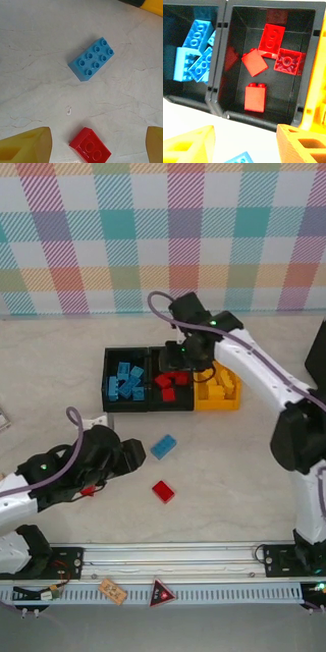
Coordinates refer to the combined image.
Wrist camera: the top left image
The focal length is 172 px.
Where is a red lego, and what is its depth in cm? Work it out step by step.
Location: (90, 149)
Endpoints: (82, 158), (101, 140)
Span in the image = √((101 − 82)² + (158 − 140)²) = 26 px
Physical span ≈ 3.2 cm
Distance from the camera = focal length × physical span ÷ span in the image = 172 × 3.2 ÷ 26 = 21.2 cm
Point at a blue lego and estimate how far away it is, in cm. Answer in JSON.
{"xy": [91, 59], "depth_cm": 23.6}
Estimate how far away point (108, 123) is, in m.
0.261
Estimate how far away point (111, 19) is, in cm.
28.8
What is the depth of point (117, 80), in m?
0.281
